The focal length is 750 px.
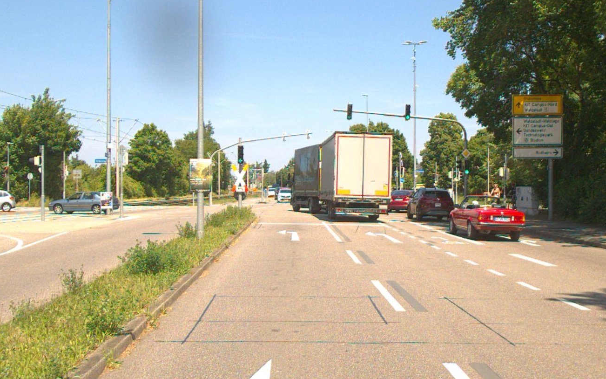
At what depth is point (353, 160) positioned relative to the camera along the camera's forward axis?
32572 mm

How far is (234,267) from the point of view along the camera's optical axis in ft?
47.1

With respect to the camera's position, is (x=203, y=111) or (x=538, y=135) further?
(x=538, y=135)

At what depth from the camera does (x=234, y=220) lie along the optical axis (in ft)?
85.7

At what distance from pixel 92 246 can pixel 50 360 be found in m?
13.7

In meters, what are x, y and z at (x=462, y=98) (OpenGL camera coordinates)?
(7.92, 4.28, -37.14)

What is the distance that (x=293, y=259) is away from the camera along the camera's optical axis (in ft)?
52.7

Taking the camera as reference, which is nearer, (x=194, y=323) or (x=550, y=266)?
(x=194, y=323)

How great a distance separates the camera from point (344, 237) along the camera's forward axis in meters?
22.8

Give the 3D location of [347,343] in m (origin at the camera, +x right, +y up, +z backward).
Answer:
(0.45, -1.47, -7.56)

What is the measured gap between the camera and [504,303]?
10.2 metres

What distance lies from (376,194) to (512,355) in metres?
25.7

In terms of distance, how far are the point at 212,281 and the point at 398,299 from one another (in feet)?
11.0

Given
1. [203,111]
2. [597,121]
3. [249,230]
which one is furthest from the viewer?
[597,121]

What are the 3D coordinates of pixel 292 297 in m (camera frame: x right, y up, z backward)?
(-0.15, -1.45, -10.65)

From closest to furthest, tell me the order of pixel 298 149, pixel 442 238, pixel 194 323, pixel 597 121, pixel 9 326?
pixel 9 326 < pixel 194 323 < pixel 442 238 < pixel 597 121 < pixel 298 149

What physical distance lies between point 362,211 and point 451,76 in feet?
33.7

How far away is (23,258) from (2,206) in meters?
35.6

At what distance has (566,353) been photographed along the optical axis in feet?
23.5

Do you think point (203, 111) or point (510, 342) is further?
point (203, 111)

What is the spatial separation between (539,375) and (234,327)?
336 centimetres

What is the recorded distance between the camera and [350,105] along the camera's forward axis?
135 feet

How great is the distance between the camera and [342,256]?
16905 millimetres
